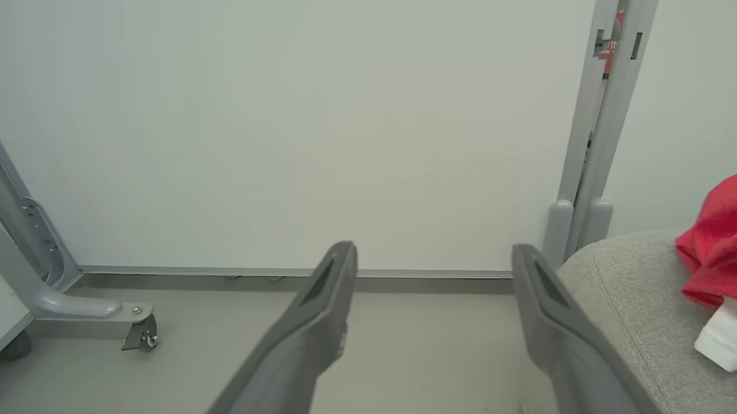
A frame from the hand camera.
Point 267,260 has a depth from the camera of 0.789 meters.
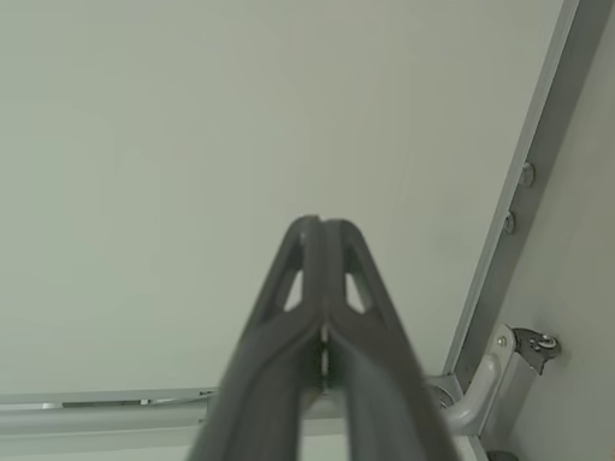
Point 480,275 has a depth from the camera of 0.943 meters.
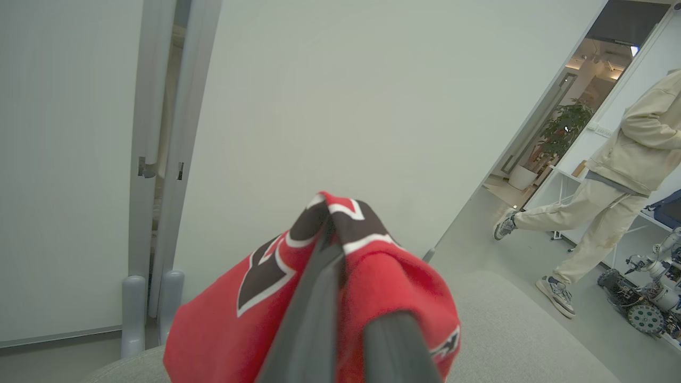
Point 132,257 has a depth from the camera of 0.525 meters.
